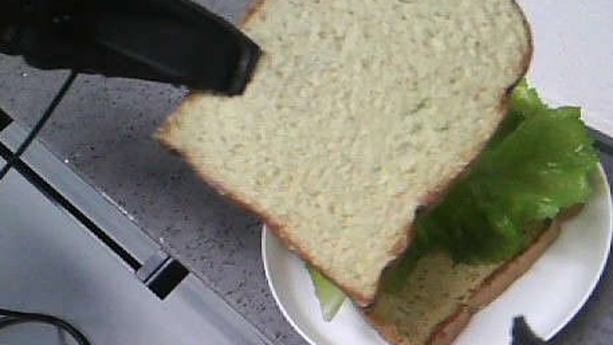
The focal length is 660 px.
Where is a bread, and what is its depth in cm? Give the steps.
Position in the image: (396, 44)
Opposite edges: (252, 8), (466, 168)
Apparent size = sqrt((466 - 252)**2 + (168 - 8)**2) = 267 px
Actual size ~ 10.7 cm
Distance from the camera = focal length * actual size / apparent size = 660 * 10.7 / 267 = 26.4 cm
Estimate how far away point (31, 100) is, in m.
0.52
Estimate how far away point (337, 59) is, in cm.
25.8
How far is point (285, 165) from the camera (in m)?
0.26
